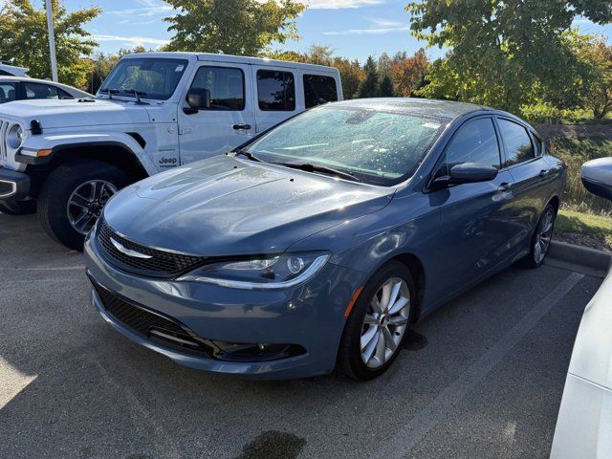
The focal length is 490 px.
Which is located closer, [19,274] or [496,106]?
[19,274]

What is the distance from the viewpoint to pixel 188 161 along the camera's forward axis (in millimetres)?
5684

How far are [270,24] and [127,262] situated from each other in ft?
38.9

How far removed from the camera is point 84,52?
1888 centimetres

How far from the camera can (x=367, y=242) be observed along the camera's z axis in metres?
2.62

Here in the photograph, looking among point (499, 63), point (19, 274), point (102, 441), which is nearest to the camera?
point (102, 441)

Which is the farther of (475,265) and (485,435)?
(475,265)

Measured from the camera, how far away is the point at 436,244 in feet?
10.3

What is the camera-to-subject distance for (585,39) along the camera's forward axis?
42.8ft

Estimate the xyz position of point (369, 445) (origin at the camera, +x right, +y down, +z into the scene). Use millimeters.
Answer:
(315, 1067, 2418)

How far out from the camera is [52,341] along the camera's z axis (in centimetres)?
319

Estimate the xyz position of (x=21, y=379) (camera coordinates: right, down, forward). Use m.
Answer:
(-1.62, 0.85, 2.78)

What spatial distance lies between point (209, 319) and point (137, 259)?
22.5 inches

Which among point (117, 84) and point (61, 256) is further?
point (117, 84)

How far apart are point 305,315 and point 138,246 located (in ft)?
3.20

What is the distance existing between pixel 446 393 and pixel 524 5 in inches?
275

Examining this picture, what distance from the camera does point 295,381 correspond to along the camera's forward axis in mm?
2893

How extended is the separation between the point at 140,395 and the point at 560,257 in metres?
4.65

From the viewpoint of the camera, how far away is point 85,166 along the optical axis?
15.6ft

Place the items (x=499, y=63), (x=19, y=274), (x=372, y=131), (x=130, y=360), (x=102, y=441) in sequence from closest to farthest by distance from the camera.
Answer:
(x=102, y=441), (x=130, y=360), (x=372, y=131), (x=19, y=274), (x=499, y=63)

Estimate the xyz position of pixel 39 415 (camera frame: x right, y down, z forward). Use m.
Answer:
(-1.36, 0.95, 2.49)

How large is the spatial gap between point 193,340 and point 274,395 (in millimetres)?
608

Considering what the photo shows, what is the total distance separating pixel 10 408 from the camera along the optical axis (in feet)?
8.31
